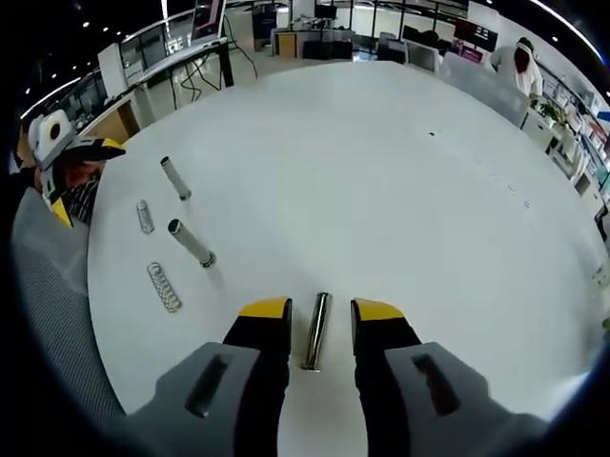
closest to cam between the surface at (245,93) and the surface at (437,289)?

The surface at (437,289)

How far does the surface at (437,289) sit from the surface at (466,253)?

Approx. 63 mm

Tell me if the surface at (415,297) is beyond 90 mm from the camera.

Yep

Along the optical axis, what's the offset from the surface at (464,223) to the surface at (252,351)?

Approx. -129 mm

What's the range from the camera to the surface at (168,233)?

Approx. 183 mm

